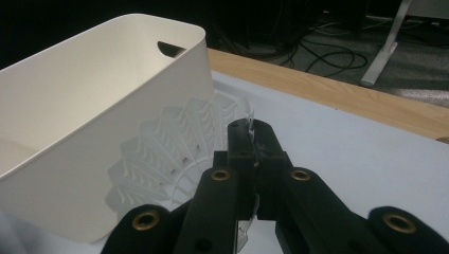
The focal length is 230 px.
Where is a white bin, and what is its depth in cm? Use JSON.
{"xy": [97, 85], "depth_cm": 35.7}
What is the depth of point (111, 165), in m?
0.22
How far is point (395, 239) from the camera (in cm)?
5.1
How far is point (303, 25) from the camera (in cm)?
165.7
